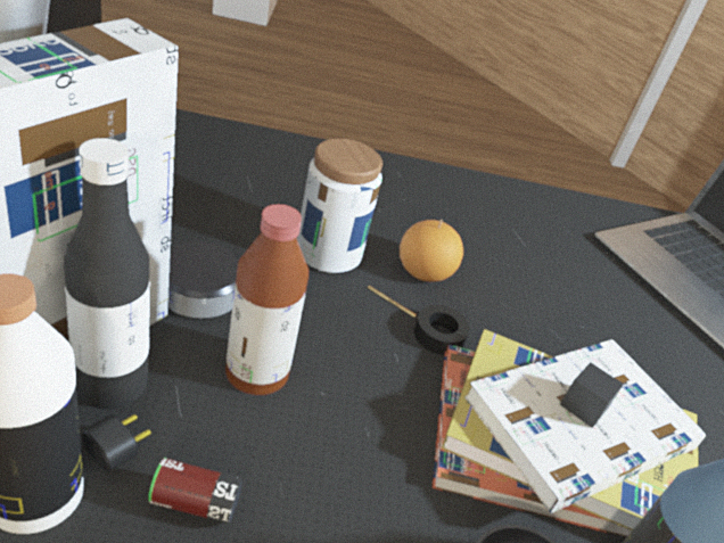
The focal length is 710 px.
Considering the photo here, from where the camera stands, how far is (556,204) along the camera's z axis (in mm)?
1005

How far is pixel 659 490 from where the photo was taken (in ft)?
1.954

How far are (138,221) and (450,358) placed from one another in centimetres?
31.9

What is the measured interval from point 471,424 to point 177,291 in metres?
0.298

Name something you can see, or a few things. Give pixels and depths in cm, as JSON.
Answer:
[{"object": "block", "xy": [591, 394], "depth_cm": 59.4}, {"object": "bottle", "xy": [691, 529], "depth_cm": 46.2}]

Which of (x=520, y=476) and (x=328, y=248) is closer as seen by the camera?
(x=520, y=476)

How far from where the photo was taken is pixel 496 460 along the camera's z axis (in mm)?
595

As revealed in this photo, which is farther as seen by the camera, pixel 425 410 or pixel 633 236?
pixel 633 236

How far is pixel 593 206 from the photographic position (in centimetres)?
102.2

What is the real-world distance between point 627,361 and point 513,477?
18.0 centimetres

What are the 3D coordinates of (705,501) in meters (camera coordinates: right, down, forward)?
(0.224, 0.150, 0.457)

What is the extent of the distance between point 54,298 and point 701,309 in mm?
721

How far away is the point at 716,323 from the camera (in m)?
0.838

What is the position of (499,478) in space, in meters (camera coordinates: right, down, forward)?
(0.116, 0.175, 0.596)

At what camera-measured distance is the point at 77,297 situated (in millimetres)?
518

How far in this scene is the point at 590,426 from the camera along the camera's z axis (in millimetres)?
608

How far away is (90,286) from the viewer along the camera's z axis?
0.507m
